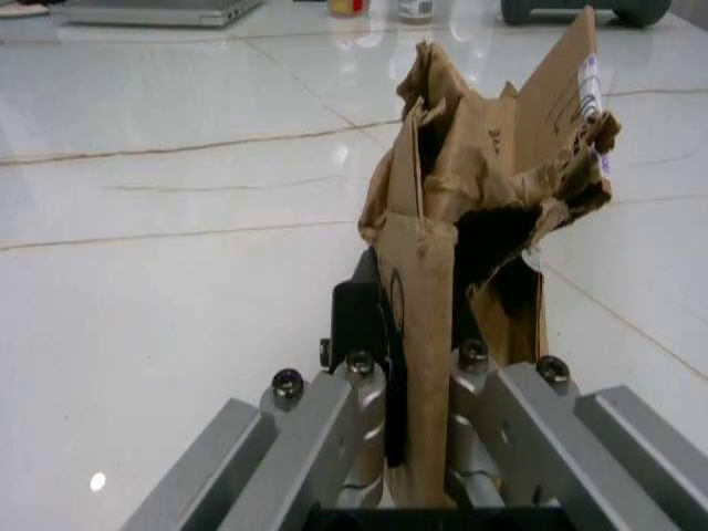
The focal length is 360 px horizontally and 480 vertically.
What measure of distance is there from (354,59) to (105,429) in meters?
0.381

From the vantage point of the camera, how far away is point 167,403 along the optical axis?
5.58 inches

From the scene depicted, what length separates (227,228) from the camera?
8.46 inches

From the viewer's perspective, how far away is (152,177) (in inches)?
10.07

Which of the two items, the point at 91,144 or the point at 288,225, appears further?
the point at 91,144

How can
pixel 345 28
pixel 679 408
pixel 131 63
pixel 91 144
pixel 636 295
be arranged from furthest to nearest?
pixel 345 28
pixel 131 63
pixel 91 144
pixel 636 295
pixel 679 408

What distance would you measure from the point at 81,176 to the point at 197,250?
0.431 feet

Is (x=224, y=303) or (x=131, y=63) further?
(x=131, y=63)

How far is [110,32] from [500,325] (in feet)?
2.113

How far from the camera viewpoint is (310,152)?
10.79 inches

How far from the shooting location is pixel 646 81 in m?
0.359

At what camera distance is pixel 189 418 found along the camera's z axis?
0.451 feet

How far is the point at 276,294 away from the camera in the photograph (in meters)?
0.179

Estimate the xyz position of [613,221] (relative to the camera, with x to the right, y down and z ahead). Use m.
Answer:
(0.155, -0.019, 0.212)

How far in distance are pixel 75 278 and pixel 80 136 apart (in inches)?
6.49

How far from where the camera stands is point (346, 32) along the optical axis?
500 millimetres

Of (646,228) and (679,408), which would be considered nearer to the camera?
(679,408)

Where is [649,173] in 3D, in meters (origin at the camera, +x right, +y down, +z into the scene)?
(0.205, -0.047, 0.246)

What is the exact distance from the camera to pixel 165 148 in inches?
11.21

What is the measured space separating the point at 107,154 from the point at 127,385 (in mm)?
197

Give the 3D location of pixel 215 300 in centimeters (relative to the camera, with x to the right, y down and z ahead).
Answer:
(-6.8, 1.3, 17.7)

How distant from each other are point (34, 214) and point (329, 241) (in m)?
0.194

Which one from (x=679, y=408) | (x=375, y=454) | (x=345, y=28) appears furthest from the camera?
(x=345, y=28)
